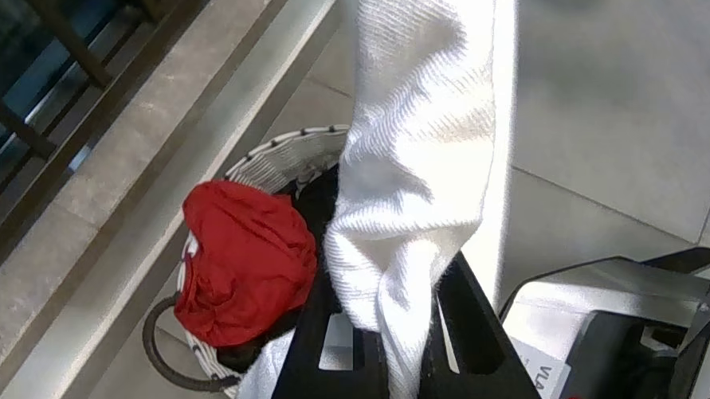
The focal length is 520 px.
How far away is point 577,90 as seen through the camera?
1114 mm

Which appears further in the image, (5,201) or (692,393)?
(5,201)

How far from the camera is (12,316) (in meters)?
0.690

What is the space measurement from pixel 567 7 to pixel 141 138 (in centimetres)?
95.4

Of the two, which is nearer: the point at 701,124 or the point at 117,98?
the point at 117,98

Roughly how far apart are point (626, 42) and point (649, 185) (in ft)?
1.098

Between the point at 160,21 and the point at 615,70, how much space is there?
904mm

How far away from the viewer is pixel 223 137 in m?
0.986

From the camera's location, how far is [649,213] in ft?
3.268

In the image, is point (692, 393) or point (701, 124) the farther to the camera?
point (701, 124)

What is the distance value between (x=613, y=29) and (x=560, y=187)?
403mm

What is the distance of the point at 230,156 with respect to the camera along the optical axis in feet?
3.350

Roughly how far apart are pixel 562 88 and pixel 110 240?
0.922m

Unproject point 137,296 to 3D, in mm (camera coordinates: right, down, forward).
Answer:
(-393, 176, 919)

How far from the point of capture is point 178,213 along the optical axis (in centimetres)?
93.9

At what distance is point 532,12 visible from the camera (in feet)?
3.937

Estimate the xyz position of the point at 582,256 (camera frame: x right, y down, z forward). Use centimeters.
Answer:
(42.2, 10.6, 97.0)

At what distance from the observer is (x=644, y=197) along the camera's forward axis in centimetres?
101.1

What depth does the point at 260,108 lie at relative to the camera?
104.2 centimetres

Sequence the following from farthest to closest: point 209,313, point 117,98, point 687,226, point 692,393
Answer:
1. point 687,226
2. point 117,98
3. point 209,313
4. point 692,393

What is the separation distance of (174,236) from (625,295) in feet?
2.441

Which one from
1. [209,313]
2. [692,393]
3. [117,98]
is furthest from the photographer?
[117,98]

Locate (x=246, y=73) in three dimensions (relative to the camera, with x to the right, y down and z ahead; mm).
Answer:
(-198, -229, 966)
